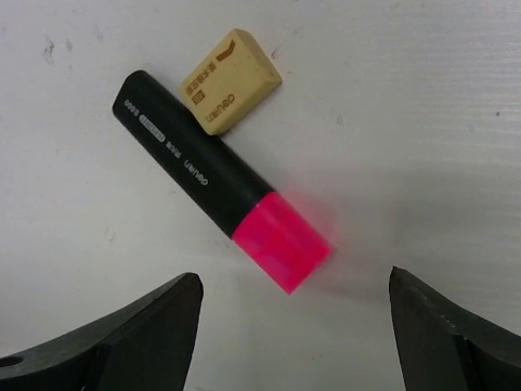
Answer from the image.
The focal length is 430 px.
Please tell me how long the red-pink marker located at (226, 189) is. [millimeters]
I make the red-pink marker located at (226, 189) about 104 millimeters.
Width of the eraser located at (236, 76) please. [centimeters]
Something like 2 centimeters.
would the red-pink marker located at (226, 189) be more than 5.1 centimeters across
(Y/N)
N
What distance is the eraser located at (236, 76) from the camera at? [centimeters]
Close to 15 centimeters.
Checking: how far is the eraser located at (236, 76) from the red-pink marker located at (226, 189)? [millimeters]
My estimate is 40 millimeters.
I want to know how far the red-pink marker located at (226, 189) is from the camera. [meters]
0.16 meters or so.
